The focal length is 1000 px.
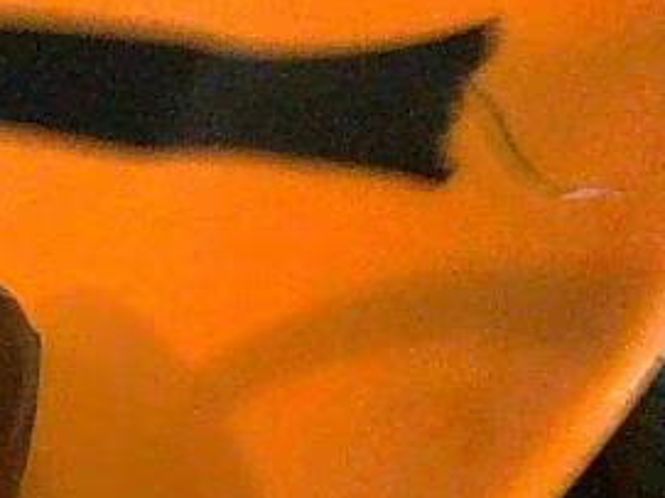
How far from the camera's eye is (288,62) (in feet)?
0.391

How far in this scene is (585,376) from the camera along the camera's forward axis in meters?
0.073

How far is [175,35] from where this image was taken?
0.128 meters

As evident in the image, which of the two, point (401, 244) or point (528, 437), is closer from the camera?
point (528, 437)

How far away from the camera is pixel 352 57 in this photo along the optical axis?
11.4cm

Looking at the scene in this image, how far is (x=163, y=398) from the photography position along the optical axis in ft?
0.329

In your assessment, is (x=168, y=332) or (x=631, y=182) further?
(x=168, y=332)

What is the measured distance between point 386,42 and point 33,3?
56 mm

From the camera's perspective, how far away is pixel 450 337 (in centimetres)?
8.6

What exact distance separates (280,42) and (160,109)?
0.017 metres

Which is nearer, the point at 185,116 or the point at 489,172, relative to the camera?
the point at 489,172

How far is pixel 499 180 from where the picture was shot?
9.3cm

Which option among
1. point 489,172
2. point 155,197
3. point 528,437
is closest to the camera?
point 528,437

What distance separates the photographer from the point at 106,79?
0.129 m

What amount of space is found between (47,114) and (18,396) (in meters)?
0.057

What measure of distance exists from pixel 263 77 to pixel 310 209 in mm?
22

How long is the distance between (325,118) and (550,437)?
0.051 m

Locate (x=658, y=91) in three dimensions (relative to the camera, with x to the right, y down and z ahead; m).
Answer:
(0.025, -0.012, 0.084)

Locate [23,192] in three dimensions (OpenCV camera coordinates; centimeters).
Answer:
(-4.0, -0.7, 12.4)

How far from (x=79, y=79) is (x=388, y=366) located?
0.065 m

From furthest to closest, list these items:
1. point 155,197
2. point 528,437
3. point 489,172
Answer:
point 155,197 > point 489,172 > point 528,437

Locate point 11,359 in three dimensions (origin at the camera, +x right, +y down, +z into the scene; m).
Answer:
(-0.027, 0.009, 0.082)

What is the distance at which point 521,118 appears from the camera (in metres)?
0.094
